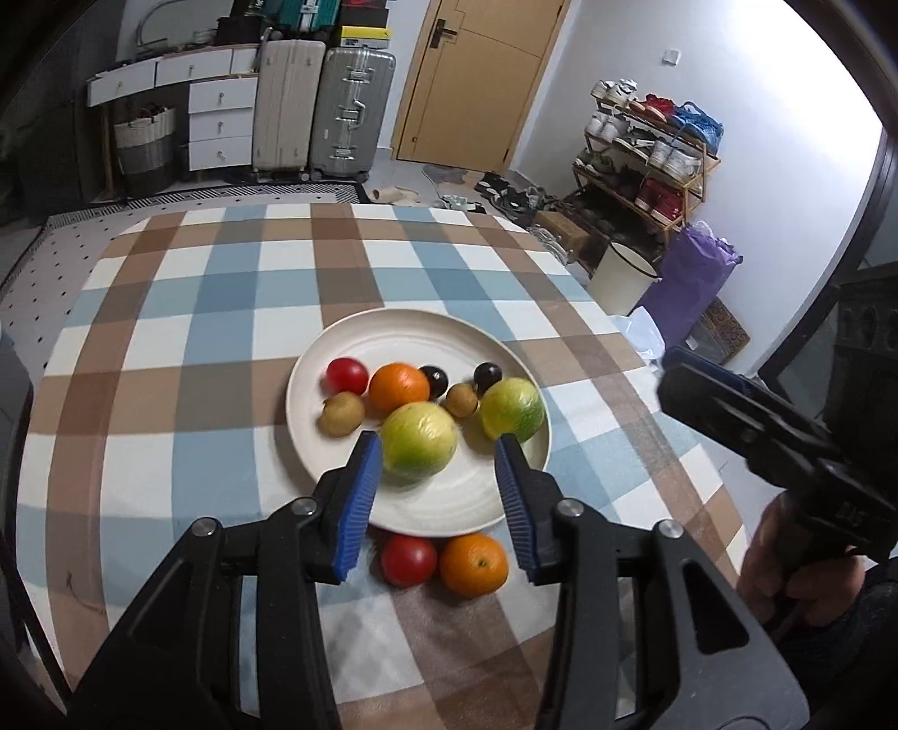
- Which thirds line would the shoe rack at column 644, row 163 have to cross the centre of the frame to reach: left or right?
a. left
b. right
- a
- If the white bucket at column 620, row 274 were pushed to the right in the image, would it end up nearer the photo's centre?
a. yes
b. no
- b
